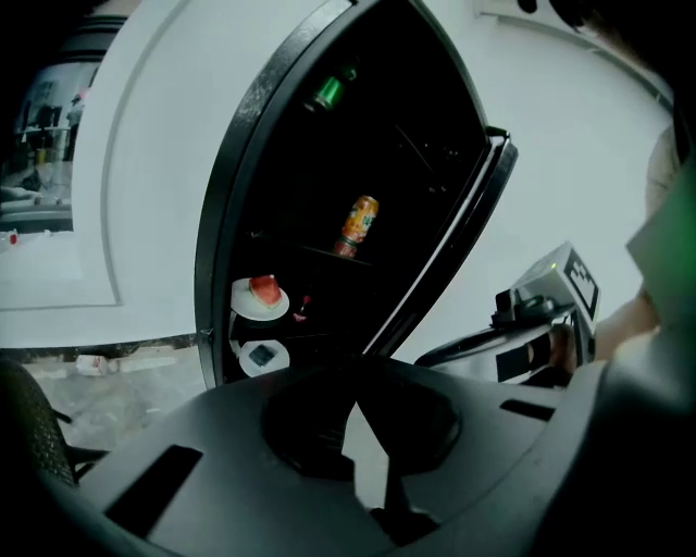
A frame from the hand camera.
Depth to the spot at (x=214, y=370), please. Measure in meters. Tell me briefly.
The spot at (x=214, y=370) sits 0.190 meters from the camera.

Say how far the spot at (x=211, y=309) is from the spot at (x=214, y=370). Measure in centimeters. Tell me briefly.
The estimated distance from the spot at (x=214, y=370) to the spot at (x=211, y=309) is 13.4 centimeters.

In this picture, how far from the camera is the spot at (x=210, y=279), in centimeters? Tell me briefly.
The distance between the lens and the spot at (x=210, y=279) is 12.8 centimeters.

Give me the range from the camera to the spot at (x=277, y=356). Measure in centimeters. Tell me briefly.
From the viewpoint of this photo, the spot at (x=277, y=356) is 44.0 centimeters away.

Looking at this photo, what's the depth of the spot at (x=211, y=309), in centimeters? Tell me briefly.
The range from the camera to the spot at (x=211, y=309) is 14.4 centimeters.

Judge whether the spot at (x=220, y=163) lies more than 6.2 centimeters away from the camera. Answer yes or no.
Yes

